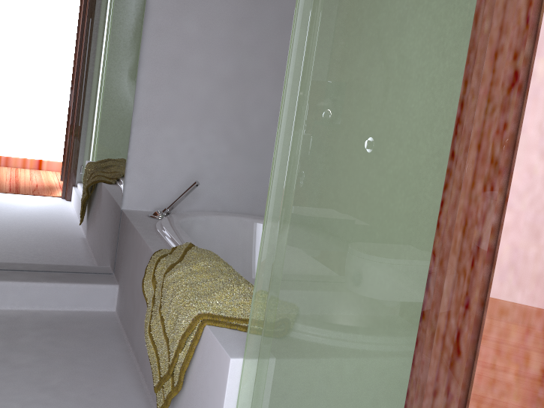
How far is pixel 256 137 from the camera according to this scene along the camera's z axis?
3.42 m

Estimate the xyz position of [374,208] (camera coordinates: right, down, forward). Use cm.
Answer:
(18, 1, 118)

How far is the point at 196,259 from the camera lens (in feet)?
7.52

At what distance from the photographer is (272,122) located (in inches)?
135

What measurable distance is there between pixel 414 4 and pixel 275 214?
2.08 feet

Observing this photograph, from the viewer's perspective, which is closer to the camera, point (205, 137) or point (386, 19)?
point (386, 19)

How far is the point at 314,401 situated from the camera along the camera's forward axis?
52.5 inches

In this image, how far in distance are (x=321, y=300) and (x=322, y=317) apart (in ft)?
0.11

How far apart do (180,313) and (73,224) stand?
1.38 m

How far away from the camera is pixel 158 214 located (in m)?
3.15

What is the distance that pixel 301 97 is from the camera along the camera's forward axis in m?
1.51

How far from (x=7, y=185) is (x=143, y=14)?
3.29 feet

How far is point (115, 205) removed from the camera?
3.21 meters

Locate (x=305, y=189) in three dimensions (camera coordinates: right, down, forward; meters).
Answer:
(0.07, -0.03, 1.45)

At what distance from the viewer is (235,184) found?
343 cm

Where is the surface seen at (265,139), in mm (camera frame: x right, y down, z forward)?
(-31, -337, 3440)

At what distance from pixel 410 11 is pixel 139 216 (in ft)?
7.32

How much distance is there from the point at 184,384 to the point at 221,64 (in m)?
1.78

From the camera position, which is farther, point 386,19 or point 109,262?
point 109,262

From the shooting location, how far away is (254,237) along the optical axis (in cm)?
332

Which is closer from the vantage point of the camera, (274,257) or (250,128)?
(274,257)

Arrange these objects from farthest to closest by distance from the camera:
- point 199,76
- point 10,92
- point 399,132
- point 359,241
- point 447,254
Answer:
1. point 199,76
2. point 10,92
3. point 359,241
4. point 399,132
5. point 447,254

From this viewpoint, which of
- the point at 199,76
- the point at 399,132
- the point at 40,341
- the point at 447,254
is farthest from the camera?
the point at 199,76
